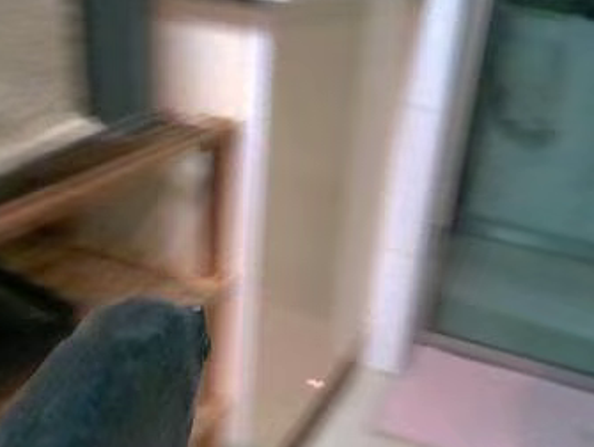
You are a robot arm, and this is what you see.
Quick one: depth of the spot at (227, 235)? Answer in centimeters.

84 centimeters

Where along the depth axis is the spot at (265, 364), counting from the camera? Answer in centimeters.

97 centimeters

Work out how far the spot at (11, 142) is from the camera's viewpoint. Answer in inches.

21 inches

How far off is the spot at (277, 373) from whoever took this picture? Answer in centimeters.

101 centimeters

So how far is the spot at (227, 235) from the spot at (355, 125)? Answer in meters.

0.29 meters

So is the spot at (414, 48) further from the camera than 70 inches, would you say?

No

